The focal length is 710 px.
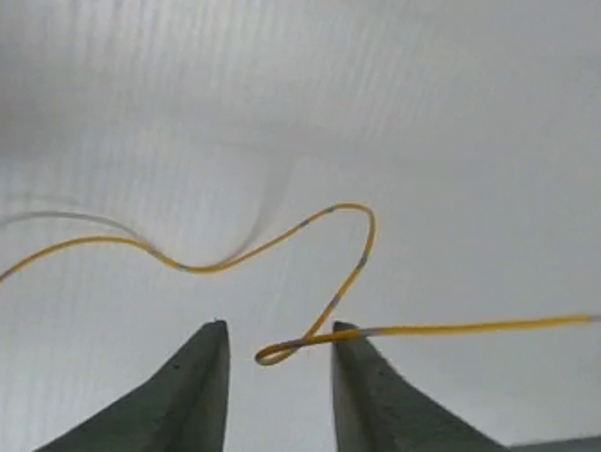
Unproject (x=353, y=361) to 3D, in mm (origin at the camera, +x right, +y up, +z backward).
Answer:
(8, -22, -115)

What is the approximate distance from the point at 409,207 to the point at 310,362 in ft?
0.228

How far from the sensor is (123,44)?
0.188 metres

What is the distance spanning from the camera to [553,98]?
27.1cm

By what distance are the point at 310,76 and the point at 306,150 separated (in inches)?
0.94

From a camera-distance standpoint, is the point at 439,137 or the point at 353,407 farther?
the point at 439,137

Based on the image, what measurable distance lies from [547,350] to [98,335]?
0.717 feet

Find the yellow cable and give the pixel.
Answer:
(515, 326)

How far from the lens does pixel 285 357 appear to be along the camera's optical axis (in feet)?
0.857

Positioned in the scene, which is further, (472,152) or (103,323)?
(472,152)

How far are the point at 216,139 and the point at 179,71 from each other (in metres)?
0.024

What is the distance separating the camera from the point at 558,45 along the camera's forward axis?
262 millimetres

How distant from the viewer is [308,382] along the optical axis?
0.272 meters

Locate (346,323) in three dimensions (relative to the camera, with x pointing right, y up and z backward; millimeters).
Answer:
(15, -38, -268)

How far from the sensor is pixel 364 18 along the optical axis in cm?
22.0

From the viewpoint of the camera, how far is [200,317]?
236 millimetres

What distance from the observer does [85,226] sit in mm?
204

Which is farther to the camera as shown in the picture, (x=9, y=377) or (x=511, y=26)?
(x=511, y=26)
